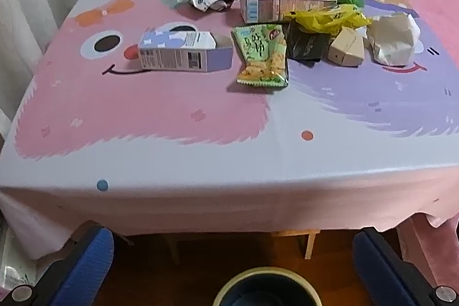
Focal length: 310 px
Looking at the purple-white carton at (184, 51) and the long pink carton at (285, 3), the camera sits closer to the purple-white carton.
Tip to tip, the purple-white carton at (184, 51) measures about 11.4 cm.
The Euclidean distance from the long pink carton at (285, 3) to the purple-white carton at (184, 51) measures 16.9 cm.
